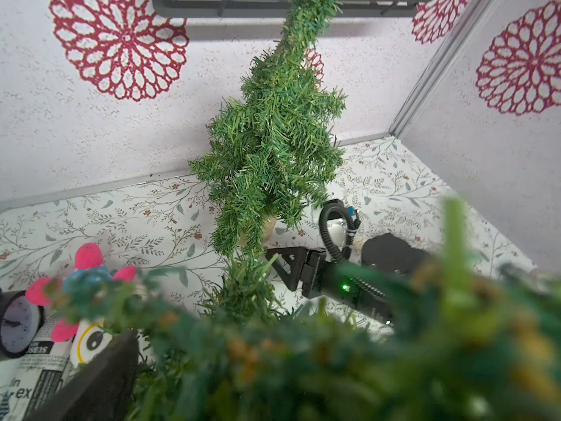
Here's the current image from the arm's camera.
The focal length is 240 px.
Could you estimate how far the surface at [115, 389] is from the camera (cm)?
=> 7.1cm
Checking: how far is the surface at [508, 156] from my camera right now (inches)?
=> 27.9in
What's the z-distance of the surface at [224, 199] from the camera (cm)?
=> 36.9cm
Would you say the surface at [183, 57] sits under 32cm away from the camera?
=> No
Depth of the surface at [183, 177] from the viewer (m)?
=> 0.549m
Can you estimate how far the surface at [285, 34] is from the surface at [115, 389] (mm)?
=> 301mm
